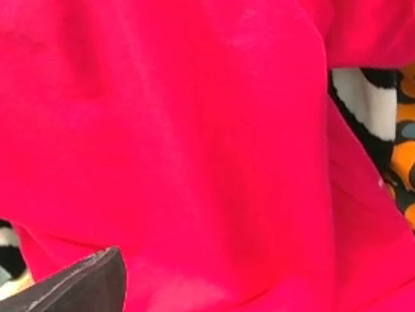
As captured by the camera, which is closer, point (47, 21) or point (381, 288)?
point (47, 21)

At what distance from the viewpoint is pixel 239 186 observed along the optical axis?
0.345 metres

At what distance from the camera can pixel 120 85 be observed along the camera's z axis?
13.92 inches

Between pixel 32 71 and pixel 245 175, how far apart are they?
5.65 inches

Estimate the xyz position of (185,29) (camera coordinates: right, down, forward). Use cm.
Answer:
(-0.9, -5.7, 27.8)

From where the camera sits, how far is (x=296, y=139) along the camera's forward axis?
11.69 inches

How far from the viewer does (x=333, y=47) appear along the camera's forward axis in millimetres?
284

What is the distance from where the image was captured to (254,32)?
0.268 metres

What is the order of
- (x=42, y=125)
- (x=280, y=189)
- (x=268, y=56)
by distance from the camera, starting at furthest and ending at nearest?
1. (x=42, y=125)
2. (x=280, y=189)
3. (x=268, y=56)

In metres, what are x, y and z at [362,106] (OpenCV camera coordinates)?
(0.097, -0.031, 0.364)

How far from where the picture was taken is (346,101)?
371 mm

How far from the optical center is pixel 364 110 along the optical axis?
36.7cm

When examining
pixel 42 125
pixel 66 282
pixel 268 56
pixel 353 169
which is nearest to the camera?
pixel 66 282

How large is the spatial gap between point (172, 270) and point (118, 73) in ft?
0.571

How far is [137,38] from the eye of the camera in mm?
285

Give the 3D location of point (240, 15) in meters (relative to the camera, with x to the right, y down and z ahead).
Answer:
(0.015, -0.062, 0.266)

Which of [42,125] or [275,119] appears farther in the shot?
[42,125]

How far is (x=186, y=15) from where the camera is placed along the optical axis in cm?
27.4

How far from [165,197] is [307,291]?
12.0cm

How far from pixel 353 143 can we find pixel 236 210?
8.3cm

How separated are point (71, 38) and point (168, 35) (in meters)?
0.085

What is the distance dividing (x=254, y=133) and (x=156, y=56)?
0.204 feet

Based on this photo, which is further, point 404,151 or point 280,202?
point 404,151
